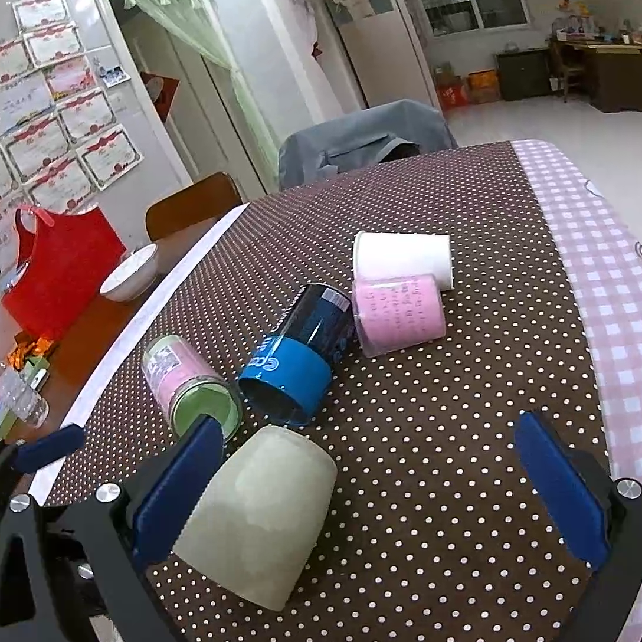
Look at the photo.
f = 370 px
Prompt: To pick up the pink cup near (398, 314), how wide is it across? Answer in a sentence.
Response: It's about 67 millimetres across.

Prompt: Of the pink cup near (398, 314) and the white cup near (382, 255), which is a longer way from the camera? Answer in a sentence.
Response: My answer is the white cup.

